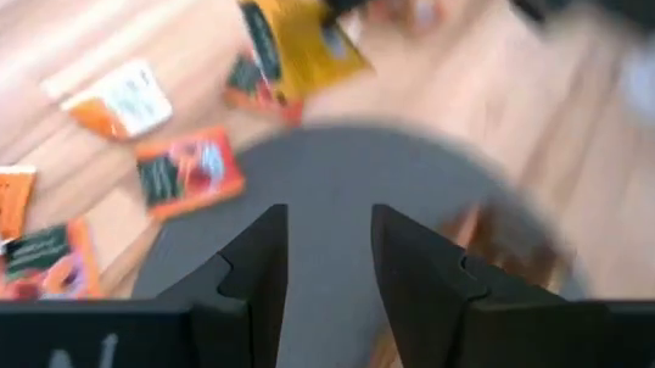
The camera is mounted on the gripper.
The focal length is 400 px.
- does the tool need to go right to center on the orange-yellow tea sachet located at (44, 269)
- no
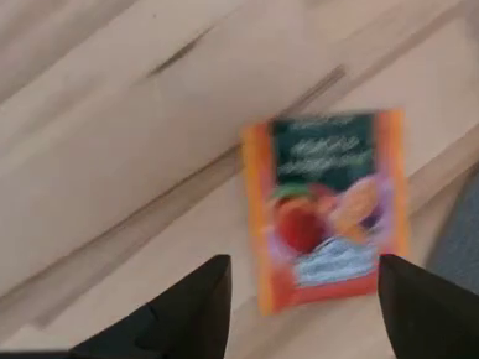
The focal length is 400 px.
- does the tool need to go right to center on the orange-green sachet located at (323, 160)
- yes
